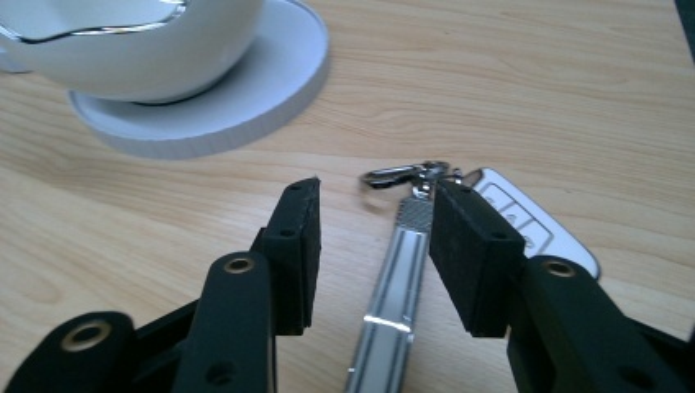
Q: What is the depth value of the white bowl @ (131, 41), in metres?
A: Roughly 0.148 metres.
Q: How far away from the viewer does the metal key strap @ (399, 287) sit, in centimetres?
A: I'd say 13.5 centimetres.
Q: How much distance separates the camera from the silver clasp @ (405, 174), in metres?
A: The silver clasp @ (405, 174) sits about 0.174 metres away.
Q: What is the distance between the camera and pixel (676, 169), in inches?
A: Pixel (676, 169) sits about 7.1 inches away.
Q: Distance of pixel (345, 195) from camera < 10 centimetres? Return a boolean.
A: false
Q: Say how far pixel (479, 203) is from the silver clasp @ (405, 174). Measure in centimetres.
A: approx 9.1 centimetres
